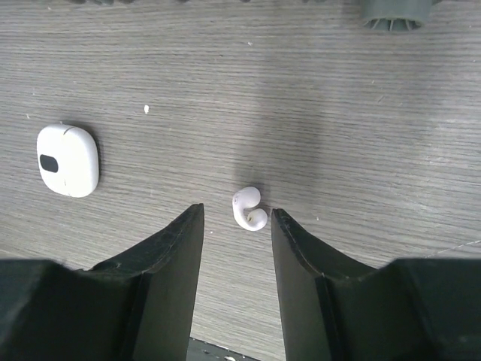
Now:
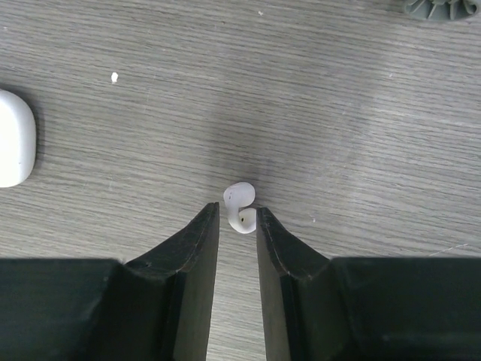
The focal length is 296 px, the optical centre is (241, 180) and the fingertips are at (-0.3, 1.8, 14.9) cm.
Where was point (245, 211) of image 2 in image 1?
[254, 211]
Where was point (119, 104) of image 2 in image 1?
[151, 129]
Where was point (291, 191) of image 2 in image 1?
[294, 193]
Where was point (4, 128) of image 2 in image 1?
[76, 154]
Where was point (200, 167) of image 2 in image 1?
[216, 175]
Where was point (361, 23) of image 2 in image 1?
[339, 39]
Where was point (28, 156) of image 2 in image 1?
[94, 173]
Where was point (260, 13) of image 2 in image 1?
[249, 44]
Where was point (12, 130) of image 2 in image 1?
[82, 154]
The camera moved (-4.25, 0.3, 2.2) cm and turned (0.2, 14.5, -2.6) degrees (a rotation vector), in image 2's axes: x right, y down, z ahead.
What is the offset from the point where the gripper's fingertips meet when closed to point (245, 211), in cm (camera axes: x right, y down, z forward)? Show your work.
In image 1: (254, 211)
Lens distortion: small
Without the rotation = (254, 211) rotated by (-0.2, -14.5, 2.6) degrees = (177, 212)
Disparity in x = 177 − 245 = -68 px
Pixels from centre = 177 − 241 = -64 px
Depth = (focal length × move right − pixels from centre × move ahead) ÷ disparity = (296 × (-4.25) − (-64) × 2.2) ÷ (-68) = (-1258 − (-140.8)) ÷ (-68) = -1117.2 ÷ (-68) = 16.4 cm
Right of the camera = (x − centre x) × depth ÷ focal length = (245 − 241) × 16.4 ÷ 296 = 0.2 cm
Down from the camera = (y − centre y) × depth ÷ focal length = (211 − 180) × 16.4 ÷ 296 = 1.7 cm
Offset = (right, down, depth) − fingertips = (0.2, 1.7, 16.4) − (-0.3, 1.8, 14.9) = (0.5, -0.1, 1.5) cm
Between the fingers? maybe
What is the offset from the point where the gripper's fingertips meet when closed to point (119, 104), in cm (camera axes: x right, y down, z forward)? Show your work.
In image 1: (151, 129)
Lens distortion: small
Without the rotation = (151, 129) rotated by (-0.2, -14.5, 2.6) degrees = (63, 118)
Disparity in x = 63 − 119 = -56 px
Pixels from centre = 63 − 241 = -178 px
Depth = (focal length × move right − pixels from centre × move ahead) ÷ disparity = (296 × (-4.25) − (-178) × 2.2) ÷ (-56) = (-1258 − (-391.6)) ÷ (-56) = -866.4 ÷ (-56) = 15.5 cm
Right of the camera = (x − centre x) × depth ÷ focal length = (119 − 241) × 15.5 ÷ 296 = -6.4 cm
Down from the camera = (y − centre y) × depth ÷ focal length = (104 − 180) × 15.5 ÷ 296 = -4.0 cm
Offset = (right, down, depth) − fingertips = (-6.4, -4.0, 15.5) − (-0.3, 1.8, 14.9) = (-6.1, -5.8, 0.6) cm
Between the fingers? no
